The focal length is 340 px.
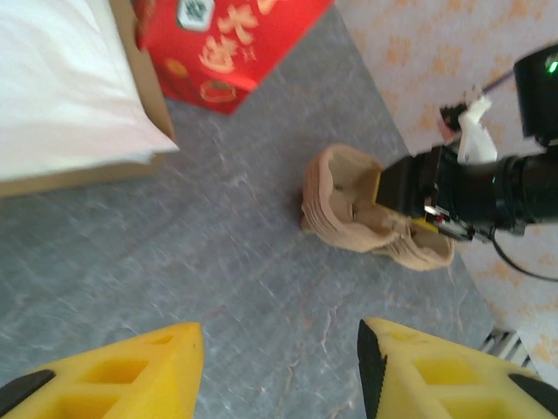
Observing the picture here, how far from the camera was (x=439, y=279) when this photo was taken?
0.506 metres

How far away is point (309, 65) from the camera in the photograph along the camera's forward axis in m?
0.509

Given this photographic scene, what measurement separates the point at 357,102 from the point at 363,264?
0.889ft

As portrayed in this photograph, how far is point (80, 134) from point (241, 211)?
164 millimetres

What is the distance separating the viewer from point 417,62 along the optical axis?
0.605 meters

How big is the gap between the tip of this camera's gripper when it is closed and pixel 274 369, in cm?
24.7

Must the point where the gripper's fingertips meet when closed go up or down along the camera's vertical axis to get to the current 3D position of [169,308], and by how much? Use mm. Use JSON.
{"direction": "down", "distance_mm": 46}

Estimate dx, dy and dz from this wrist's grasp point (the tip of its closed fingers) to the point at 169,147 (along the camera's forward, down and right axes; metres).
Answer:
(0.165, -0.082, -0.081)

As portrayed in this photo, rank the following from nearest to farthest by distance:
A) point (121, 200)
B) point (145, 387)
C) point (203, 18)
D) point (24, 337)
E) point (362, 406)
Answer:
point (145, 387)
point (24, 337)
point (203, 18)
point (121, 200)
point (362, 406)

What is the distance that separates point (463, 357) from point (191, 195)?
0.289m

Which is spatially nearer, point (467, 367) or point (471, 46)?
point (467, 367)

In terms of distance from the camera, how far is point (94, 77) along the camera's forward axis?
28.4 cm

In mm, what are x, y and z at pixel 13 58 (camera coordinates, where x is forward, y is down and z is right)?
(251, -112, -193)

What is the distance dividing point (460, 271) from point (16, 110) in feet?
1.949

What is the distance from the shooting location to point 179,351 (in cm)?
7.7

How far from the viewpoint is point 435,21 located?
0.567 meters

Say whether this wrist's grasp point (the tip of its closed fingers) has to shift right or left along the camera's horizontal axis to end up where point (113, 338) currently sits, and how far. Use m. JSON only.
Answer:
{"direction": "left", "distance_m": 0.121}

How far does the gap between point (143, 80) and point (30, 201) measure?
132mm

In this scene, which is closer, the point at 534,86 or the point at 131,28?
the point at 534,86

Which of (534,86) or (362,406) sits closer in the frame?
(534,86)

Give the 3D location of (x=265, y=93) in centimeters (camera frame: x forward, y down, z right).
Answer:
(43.5, -14.8, -1.2)

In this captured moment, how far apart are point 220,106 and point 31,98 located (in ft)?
0.571

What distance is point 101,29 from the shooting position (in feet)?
1.000

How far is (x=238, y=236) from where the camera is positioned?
342 mm

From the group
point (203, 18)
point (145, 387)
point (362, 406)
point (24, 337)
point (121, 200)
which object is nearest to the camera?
point (145, 387)

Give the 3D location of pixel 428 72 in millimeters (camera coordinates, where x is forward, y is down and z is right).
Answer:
(594, -241, 268)

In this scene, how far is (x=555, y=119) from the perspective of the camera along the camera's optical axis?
9.20 inches
